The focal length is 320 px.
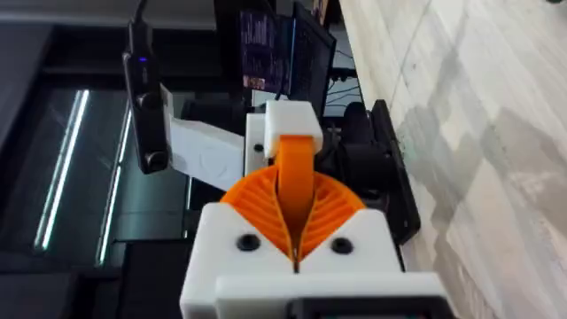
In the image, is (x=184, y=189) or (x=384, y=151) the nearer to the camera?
(x=384, y=151)

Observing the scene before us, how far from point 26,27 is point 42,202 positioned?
5.762 feet

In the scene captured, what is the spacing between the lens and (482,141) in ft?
0.875

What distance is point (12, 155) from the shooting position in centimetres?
258.1

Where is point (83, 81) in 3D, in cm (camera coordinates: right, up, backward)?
(-193.9, 69.2, -308.5)

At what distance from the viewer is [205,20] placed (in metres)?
3.427

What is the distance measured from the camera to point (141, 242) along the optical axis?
1744 mm

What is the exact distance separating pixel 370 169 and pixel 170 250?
160.4 cm

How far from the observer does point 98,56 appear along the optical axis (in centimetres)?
316.0

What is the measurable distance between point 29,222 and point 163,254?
147.2 centimetres

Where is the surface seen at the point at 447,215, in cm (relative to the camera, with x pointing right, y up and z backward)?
(15.5, -5.9, -31.4)

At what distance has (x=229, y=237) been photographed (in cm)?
13.1

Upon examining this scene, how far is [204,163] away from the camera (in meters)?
0.316

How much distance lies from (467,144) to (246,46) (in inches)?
38.78

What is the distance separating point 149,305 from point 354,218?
174.7cm

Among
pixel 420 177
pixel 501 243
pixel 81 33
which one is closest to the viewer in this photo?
pixel 501 243

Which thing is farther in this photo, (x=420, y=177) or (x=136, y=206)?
(x=136, y=206)

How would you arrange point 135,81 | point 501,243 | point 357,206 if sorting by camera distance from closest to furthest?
point 357,206, point 501,243, point 135,81

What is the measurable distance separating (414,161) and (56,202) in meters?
3.027

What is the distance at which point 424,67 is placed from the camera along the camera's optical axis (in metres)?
0.359

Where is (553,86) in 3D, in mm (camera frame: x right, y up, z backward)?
(166, 43, -203)

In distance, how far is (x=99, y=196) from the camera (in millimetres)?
2744

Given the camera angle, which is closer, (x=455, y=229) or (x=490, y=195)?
(x=490, y=195)
